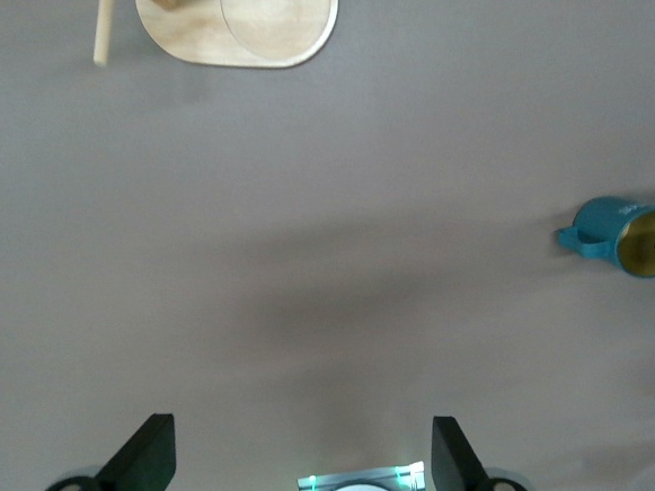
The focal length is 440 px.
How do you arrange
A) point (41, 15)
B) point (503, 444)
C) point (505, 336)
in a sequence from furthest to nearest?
point (503, 444), point (505, 336), point (41, 15)

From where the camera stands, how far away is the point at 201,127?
524 millimetres

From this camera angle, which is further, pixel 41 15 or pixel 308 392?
pixel 308 392

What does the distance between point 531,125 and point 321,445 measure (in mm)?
523

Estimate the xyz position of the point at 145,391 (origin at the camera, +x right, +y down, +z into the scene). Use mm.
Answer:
(-258, 208, 615)

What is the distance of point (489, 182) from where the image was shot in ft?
1.78

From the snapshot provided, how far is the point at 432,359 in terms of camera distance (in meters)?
0.60

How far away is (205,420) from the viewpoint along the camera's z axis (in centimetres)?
62.8

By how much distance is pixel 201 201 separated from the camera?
21.50 inches

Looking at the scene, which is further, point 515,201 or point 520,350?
point 520,350

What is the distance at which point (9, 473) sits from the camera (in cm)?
65.1

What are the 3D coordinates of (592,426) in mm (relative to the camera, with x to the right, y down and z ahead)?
(396, 270, 634)

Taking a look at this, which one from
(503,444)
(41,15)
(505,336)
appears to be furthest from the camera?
(503,444)

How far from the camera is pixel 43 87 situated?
0.51 meters

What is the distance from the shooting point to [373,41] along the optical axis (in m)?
0.50

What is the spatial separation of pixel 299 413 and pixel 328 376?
0.246 feet

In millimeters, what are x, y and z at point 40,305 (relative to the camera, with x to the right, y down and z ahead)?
(-384, 81, 581)

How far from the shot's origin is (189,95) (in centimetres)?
51.4

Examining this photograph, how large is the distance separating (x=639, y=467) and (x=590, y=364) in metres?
0.21

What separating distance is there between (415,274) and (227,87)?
326mm

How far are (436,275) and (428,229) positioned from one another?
6.4cm

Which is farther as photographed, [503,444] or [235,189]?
[503,444]

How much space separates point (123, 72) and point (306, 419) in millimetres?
511
